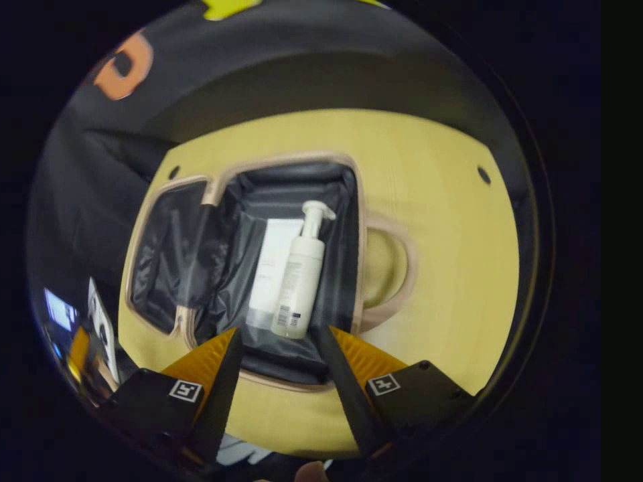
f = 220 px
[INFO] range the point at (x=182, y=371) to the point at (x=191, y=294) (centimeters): 21
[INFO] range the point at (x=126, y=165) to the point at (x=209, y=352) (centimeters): 64
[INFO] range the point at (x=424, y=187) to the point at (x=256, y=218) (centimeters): 28
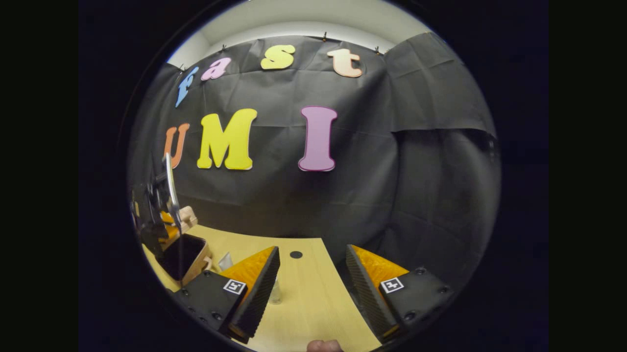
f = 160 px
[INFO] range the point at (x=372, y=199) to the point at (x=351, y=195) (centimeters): 13
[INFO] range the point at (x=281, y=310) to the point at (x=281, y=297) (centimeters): 6
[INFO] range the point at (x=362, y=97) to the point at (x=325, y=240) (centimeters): 90
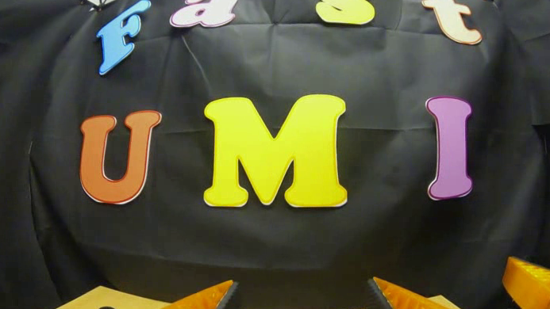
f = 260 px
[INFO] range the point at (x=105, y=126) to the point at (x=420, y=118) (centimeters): 85
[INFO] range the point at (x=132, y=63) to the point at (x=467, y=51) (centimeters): 102
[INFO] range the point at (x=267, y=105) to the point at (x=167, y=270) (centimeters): 52
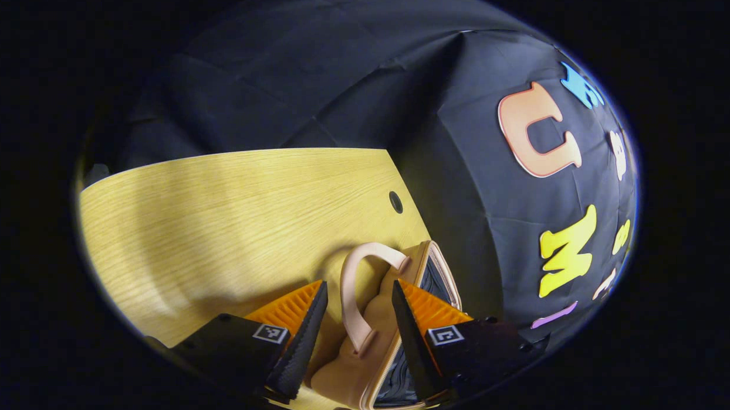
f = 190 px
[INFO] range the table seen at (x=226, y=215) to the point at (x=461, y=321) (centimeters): 16
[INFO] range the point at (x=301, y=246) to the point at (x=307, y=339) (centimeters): 9
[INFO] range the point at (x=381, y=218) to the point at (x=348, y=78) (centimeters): 38
